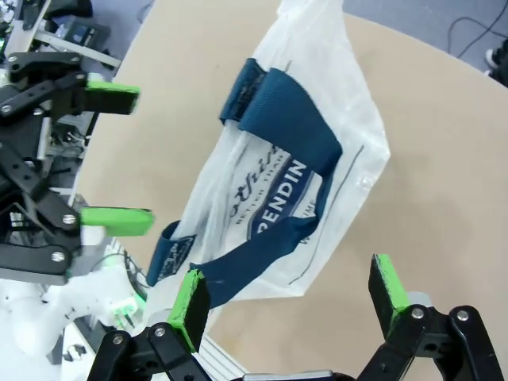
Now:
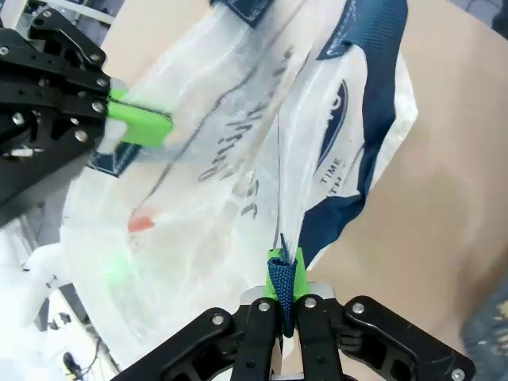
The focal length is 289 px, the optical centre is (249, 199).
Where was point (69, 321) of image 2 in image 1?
[84, 352]
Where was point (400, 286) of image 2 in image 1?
hidden
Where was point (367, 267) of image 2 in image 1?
[357, 285]
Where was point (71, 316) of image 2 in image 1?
[86, 347]
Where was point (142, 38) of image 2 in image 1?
[146, 86]
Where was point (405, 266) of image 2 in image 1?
hidden
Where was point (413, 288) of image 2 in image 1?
hidden
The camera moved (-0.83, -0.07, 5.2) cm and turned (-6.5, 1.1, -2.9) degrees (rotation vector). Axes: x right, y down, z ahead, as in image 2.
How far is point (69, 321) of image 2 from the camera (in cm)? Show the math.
In image 1: (84, 352)
Lens distortion: too large to triangulate
Depth ≈ 79.8 cm
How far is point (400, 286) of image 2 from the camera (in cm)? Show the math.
In image 1: hidden, so can't triangulate
Depth ≈ 31.0 cm
